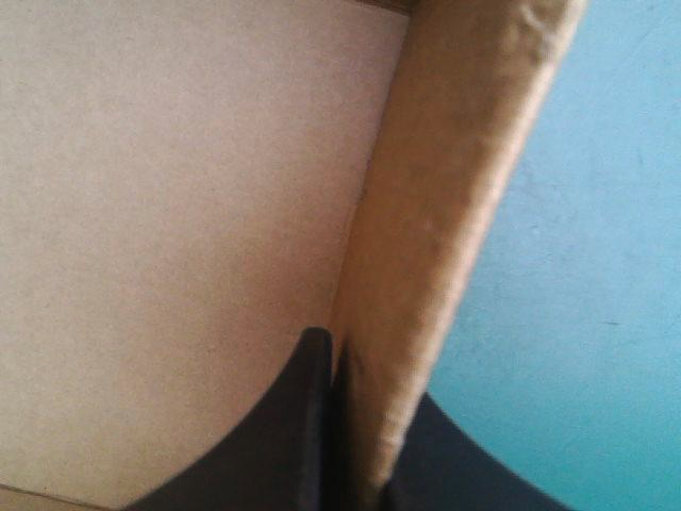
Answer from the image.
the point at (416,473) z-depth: 68 mm.
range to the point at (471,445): 76 mm.
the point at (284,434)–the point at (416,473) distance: 20 mm.
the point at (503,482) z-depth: 66 mm.
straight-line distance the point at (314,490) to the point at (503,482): 23 mm.
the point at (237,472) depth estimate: 67 mm.
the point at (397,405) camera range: 75 mm.
